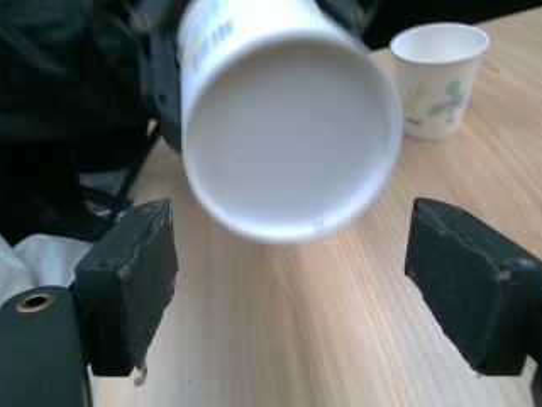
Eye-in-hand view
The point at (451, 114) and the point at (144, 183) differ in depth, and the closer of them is the point at (451, 114).
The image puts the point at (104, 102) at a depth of 29.1 centimeters.
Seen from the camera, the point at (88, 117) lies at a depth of 30.4 centimeters.
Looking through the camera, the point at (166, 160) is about 40.3 centimeters away.
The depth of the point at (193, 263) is 28.9 centimeters.
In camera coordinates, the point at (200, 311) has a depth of 25.7 centimeters.
